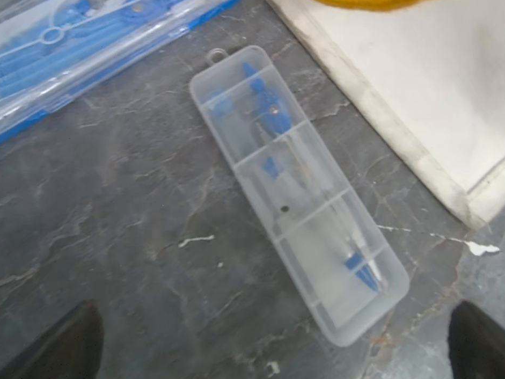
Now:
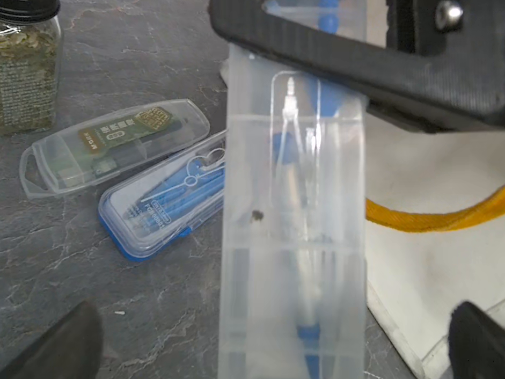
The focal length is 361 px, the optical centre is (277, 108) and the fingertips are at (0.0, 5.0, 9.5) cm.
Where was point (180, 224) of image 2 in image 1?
[35, 97]
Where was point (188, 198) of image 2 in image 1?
[47, 61]
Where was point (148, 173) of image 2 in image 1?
out of view
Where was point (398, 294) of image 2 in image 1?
[430, 105]
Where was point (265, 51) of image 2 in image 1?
out of view
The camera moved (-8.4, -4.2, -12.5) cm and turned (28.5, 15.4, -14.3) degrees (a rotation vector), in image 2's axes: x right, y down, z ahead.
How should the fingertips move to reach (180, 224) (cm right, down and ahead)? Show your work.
Same point in image 1: (35, 97)
Lens distortion: small
Without the rotation = (35, 97) rotated by (-28.5, -15.4, 14.3) degrees = (-184, 210)
Parallax in x = -184 - 180 = -364 px
Pixels from centre = -184 - 277 = -461 px
Depth = (focal length * move right - pixels from centre * move ahead) / parallax = (361 * (-8.4) - (-461) * (-12.5)) / (-364) = (-3032.4 - 5762.5) / (-364) = -8794.9 / (-364) = 24.2 cm
Right of the camera: about -6.5 cm
Down from the camera: about 7.3 cm
From the fingertips = (right, down, depth) - fingertips = (-6.5, 7.3, 24.2) - (0.0, 5.0, 9.5) = (-6.5, 2.3, 14.7) cm
Is that point where the fingertips would close? no
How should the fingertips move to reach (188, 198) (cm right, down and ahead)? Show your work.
Same point in image 1: (47, 61)
Lens distortion: small
Without the rotation = (47, 61) rotated by (-28.5, -15.4, 14.3) degrees = (-129, 169)
Parallax in x = -129 - 188 = -317 px
Pixels from centre = -129 - 277 = -406 px
Depth = (focal length * move right - pixels from centre * move ahead) / parallax = (361 * (-8.4) - (-406) * (-12.5)) / (-317) = (-3032.4 - 5075) / (-317) = -8107.4 / (-317) = 25.6 cm
Right of the camera: about -6.3 cm
Down from the camera: about 6.0 cm
From the fingertips = (right, down, depth) - fingertips = (-6.3, 6.0, 25.6) - (0.0, 5.0, 9.5) = (-6.3, 1.0, 16.1) cm
Is that point where the fingertips would close? no
